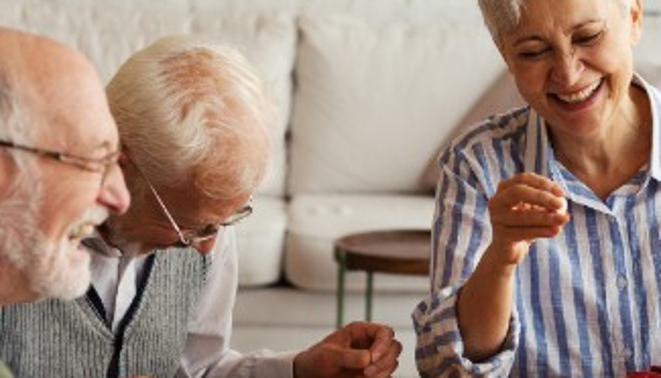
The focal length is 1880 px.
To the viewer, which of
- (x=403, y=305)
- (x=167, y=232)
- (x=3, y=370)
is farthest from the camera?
(x=403, y=305)

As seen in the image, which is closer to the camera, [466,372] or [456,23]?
[466,372]

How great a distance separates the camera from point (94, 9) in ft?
19.0

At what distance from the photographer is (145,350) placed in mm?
2652

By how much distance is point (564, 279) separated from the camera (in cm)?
269

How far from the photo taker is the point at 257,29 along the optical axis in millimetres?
5700

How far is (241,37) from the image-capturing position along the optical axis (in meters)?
5.68

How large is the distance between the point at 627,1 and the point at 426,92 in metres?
2.88

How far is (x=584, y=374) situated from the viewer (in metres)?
2.68

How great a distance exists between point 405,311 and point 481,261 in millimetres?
2598

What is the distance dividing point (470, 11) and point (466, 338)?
3.50 m

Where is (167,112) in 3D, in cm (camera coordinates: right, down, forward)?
(-21, -10, 245)

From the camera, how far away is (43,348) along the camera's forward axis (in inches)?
101

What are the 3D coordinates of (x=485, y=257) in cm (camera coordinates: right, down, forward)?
(21, 9, 250)

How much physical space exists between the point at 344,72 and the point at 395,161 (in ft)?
1.01

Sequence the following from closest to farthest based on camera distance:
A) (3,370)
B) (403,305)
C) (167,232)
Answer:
(3,370) < (167,232) < (403,305)

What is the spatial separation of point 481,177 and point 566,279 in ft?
0.63

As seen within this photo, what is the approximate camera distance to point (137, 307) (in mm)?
2635

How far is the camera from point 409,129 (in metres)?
5.56

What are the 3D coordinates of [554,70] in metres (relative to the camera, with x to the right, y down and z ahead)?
(0.31, -0.17, 2.64)

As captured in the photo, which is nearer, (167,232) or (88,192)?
(88,192)

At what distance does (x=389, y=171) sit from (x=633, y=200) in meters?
2.90

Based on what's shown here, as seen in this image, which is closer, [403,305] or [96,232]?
[96,232]
